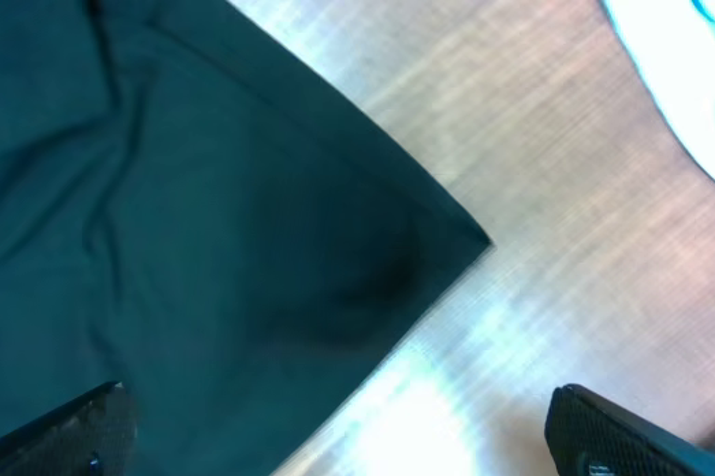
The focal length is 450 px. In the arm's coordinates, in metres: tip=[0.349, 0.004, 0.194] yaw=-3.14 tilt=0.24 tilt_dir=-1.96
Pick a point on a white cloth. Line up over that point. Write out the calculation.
White cloth: pixel (710, 70)
Going straight down, the gripper lands at: (313, 235)
Offset right in the image ≈ 0.252 m
Offset up in the image ≈ 0.107 m
Image right, in the arm's axes = (cos(yaw), sin(yaw)) = (cos(-3.14), sin(-3.14)) = (-1.000, -0.002)
Image up, in the arm's axes = (-sin(yaw), cos(yaw)) = (0.002, -1.000)
Move = offset right * image right + offset up * image up = 0.252 * (-1.000, -0.002) + 0.107 * (0.002, -1.000) = (-0.252, -0.108) m
New position = tip + move = (0.349, 0.004) + (-0.252, -0.108) = (0.097, -0.104) m
Distance to move = sqrt((-0.252)^2 + (-0.108)^2) = 0.274 m
Lined up before the move (within 0.02 m)? 0.274 >= 0.02, so no
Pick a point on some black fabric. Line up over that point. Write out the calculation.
Black fabric: pixel (185, 238)
Going straight down, the gripper lands at: (313, 235)
Offset right in the image ≈ -0.082 m
Offset up in the image ≈ -0.001 m
Image right, in the arm's axes = (cos(yaw), sin(yaw)) = (cos(-3.14), sin(-3.14)) = (-1.000, -0.002)
Image up, in the arm's axes = (-sin(yaw), cos(yaw)) = (0.002, -1.000)
Move = offset right * image right + offset up * image up = -0.082 * (-1.000, -0.002) + (-0.001) * (0.002, -1.000) = (0.082, 0.001) m
New position = tip + move = (0.349, 0.004) + (0.082, 0.001) = (0.431, 0.005) m
Distance to move = sqrt(0.082^2 + 0.001^2) = 0.082 m
Lined up before the move (within 0.02 m)? 0.082 >= 0.02, so no
